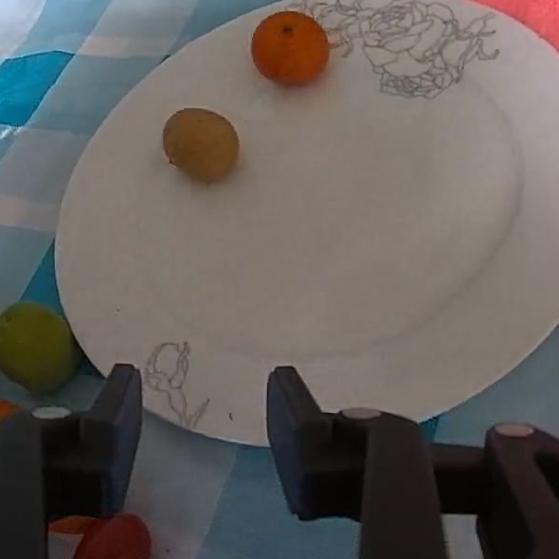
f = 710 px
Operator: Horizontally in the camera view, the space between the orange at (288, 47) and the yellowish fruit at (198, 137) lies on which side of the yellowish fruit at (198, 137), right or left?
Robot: right
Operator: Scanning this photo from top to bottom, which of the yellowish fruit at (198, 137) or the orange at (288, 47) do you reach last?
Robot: the yellowish fruit
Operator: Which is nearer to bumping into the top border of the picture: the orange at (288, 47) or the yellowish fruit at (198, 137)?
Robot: the orange
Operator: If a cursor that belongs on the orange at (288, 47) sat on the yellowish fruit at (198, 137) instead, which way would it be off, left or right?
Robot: left
